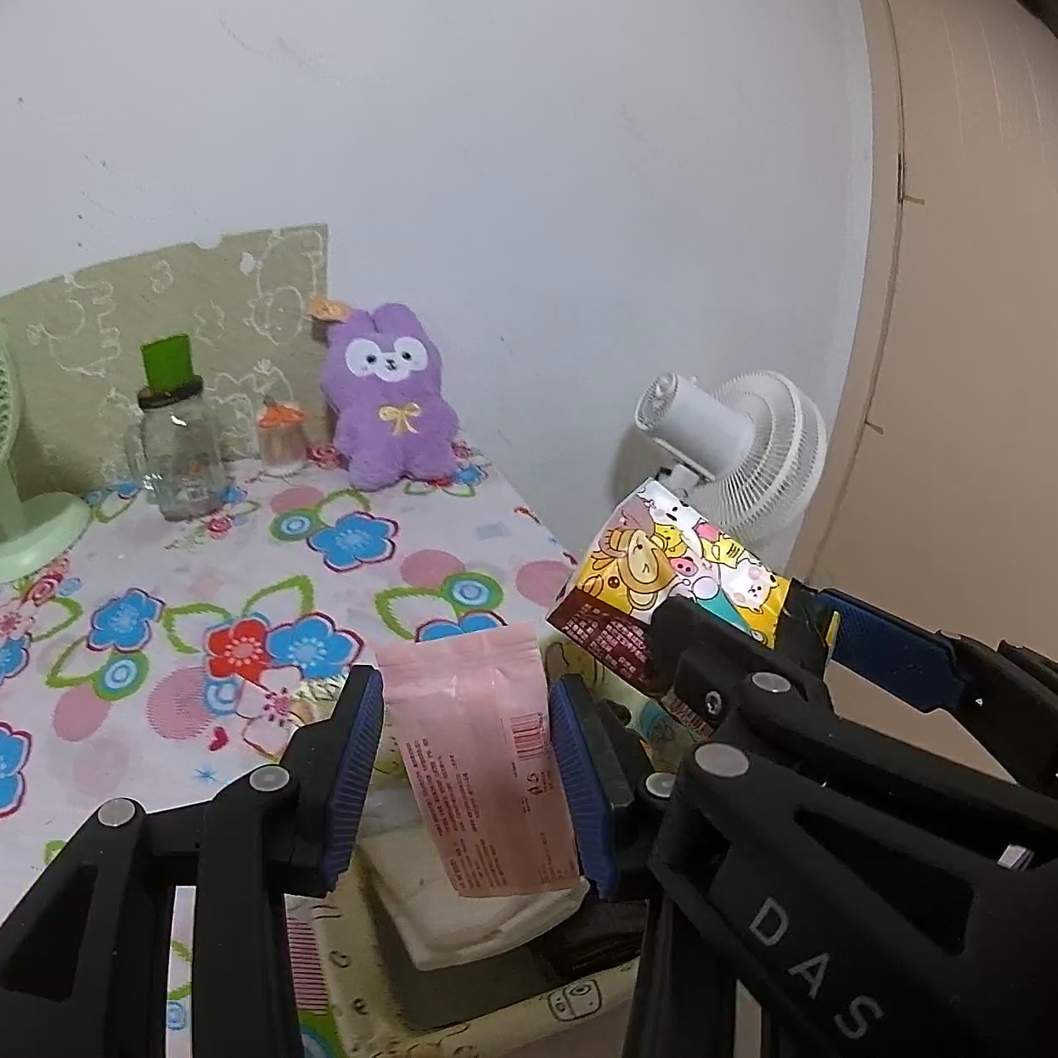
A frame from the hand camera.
Q: What's the camera's distance to the purple plush bunny seen at (392, 401), in cm?
A: 53.3cm
Q: Would a ruler show the purple plush bunny seen at (392, 401) as wider than 20cm?
A: no
Q: Depth estimate for the table seen at (58, 770), please. Answer in cm.
A: 24.7cm
Q: Give me the direct distance from the small orange-capped jar seen at (280, 441) to the purple plush bunny seen at (392, 401). Answer in cm.
A: 13.8cm
